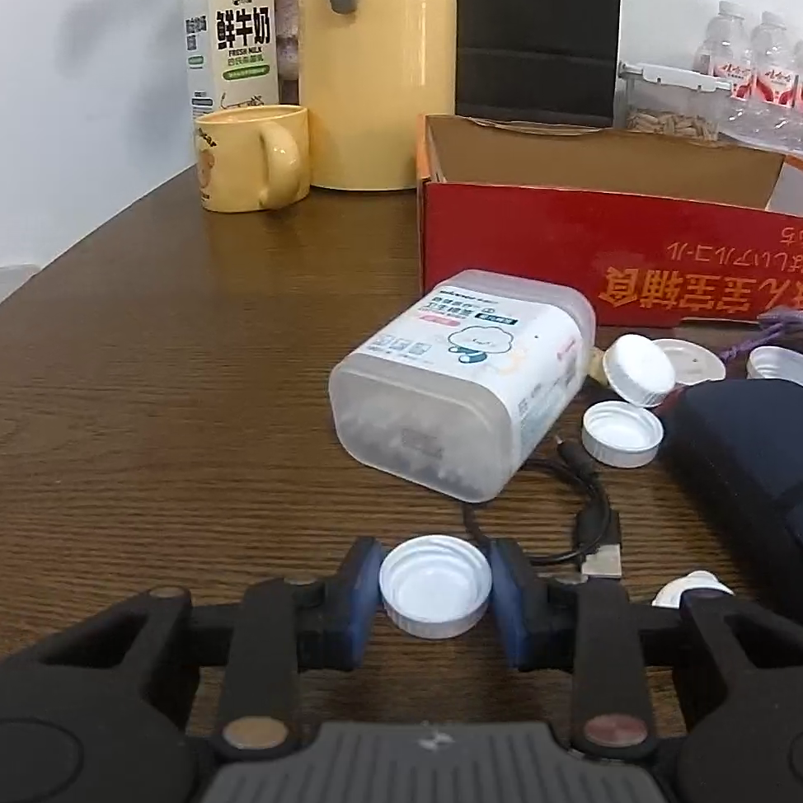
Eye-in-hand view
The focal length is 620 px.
If you tore the picture into two strips with a vertical tear separating the whole yellow mug from the white bottle cap near (640, 373), which strip would the white bottle cap near (640, 373) be on, the left or right strip?
[a] left [b] right
=> [b] right
If the image were displayed upside down on a monitor, which of the white bottle cap near (640, 373) or the whole yellow mug would a viewer see further down the screen?
[a] the whole yellow mug [b] the white bottle cap
=> [a] the whole yellow mug
To move the whole yellow mug onto the spot of the white bottle cap near (640, 373) by the shortest path, which way does it go in the image, left or right?
[a] right [b] left
=> [a] right
